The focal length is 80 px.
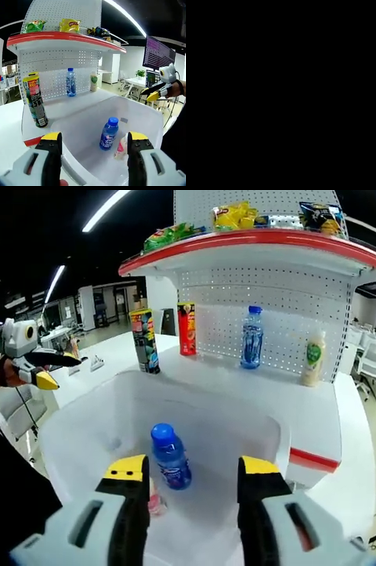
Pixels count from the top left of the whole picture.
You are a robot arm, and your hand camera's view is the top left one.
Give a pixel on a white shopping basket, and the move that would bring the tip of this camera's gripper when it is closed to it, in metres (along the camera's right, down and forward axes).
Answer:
[146,116], offset (0.283, 0.071, 0.229)

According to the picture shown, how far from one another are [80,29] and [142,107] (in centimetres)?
73.2

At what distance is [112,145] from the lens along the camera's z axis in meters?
0.377

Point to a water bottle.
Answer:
[70,82]

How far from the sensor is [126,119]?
450mm

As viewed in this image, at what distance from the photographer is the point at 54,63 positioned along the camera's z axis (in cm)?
51.7

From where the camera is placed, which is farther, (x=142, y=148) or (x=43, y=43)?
(x=43, y=43)

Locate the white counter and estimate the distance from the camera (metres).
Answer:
(64, 108), 0.433 metres

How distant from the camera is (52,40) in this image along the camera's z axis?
10.99 inches

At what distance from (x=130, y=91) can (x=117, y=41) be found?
3.287 metres

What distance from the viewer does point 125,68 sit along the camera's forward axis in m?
4.811

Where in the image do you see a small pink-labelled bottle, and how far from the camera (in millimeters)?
[121,146], 259 millimeters

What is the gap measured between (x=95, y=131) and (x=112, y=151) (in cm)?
14.7

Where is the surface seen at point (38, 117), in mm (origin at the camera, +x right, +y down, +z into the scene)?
(-209, 94, 255)

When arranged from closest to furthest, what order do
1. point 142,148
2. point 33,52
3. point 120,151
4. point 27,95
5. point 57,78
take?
point 142,148 < point 27,95 < point 120,151 < point 33,52 < point 57,78

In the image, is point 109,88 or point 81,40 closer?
point 81,40

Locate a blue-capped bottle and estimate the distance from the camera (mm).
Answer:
(108, 133), 299 mm

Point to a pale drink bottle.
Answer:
(93, 81)

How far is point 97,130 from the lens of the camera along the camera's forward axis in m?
0.388

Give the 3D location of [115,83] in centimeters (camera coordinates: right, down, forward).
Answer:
(132.4, -53.5, 463.7)

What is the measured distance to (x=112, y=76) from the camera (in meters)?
4.422

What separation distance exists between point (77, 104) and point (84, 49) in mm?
450

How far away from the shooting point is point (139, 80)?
2.339m
